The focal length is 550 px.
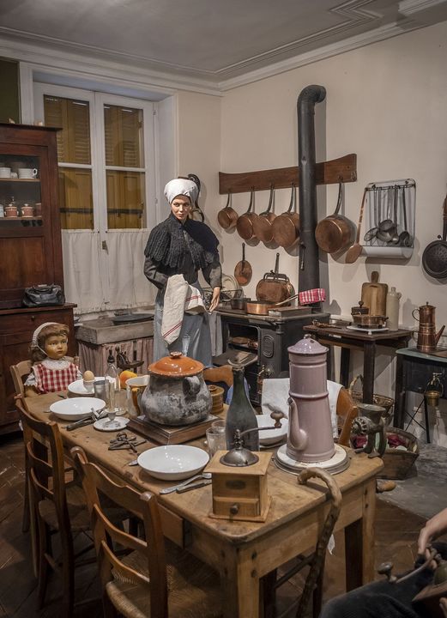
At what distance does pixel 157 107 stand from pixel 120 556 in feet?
14.9

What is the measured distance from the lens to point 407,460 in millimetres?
3436

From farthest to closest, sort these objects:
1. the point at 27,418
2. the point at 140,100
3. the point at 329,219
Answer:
the point at 140,100, the point at 329,219, the point at 27,418

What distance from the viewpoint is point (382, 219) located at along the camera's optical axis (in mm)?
4297

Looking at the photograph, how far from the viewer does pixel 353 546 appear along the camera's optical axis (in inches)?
72.2

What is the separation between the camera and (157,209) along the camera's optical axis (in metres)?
5.68

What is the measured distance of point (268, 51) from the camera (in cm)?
472

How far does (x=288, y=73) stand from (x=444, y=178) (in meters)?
1.88

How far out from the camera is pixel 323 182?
475 centimetres

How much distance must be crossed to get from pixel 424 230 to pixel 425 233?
0.09ft

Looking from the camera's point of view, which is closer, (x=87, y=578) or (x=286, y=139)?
(x=87, y=578)

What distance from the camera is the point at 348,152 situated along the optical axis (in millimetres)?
4559

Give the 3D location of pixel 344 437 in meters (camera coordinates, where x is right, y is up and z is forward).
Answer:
(0.45, -0.47, 2.04)

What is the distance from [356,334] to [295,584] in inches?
76.7

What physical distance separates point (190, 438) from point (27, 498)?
1.38 metres

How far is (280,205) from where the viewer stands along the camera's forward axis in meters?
5.18

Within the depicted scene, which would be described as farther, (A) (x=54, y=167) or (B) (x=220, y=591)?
(A) (x=54, y=167)

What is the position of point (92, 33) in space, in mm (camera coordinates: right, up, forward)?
(-1015, 2132, 4258)

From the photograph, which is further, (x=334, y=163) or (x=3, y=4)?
(x=334, y=163)

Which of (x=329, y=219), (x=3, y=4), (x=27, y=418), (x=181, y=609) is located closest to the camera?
(x=181, y=609)

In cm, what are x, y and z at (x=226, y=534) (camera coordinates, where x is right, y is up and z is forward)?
(1, -57, 140)

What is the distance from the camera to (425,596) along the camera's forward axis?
1345mm

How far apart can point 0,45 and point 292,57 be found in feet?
7.95
